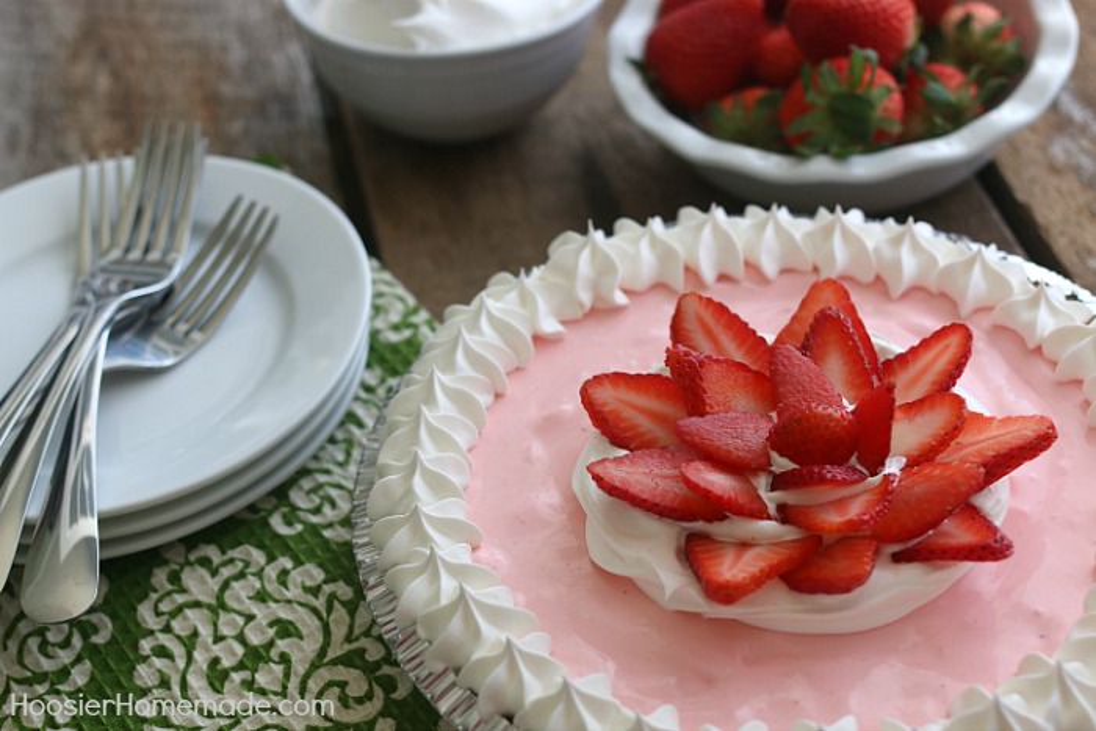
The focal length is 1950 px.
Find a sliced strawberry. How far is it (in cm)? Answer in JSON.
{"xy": [653, 484], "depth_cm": 53.3}
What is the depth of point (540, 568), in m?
0.55
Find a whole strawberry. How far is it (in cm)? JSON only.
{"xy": [843, 108], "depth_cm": 68.6}
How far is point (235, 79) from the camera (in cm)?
87.1
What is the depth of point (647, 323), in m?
0.62
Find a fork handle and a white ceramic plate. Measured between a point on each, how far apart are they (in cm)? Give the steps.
Fork handle: pixel (69, 514), depth ≈ 57.7 cm
White ceramic plate: pixel (219, 492), depth ≈ 60.8 cm
Offset in the image plane ≈ 4.0 cm
Depth offset = 60.8 − 57.7 = 3.1 cm
Straight-line distance = √(offset in the image plane² + depth offset²) = √(4.0² + 3.1²) = 5.1 cm
